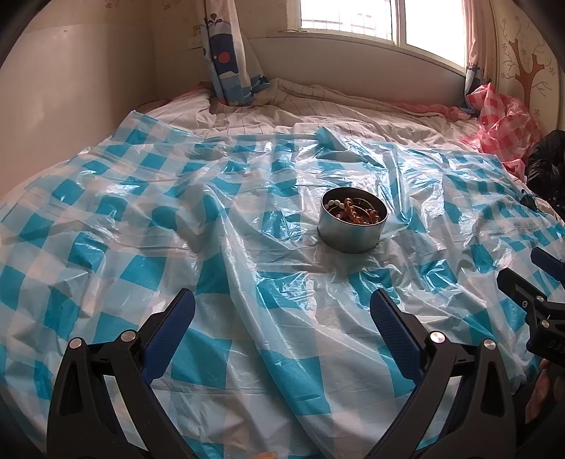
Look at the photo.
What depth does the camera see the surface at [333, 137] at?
About 553 millimetres.
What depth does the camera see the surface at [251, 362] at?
About 157 millimetres.
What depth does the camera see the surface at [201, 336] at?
About 176 millimetres.
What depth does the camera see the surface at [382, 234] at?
About 304 millimetres.
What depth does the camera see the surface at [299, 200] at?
About 359 millimetres.
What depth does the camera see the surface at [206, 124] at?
About 687 millimetres.
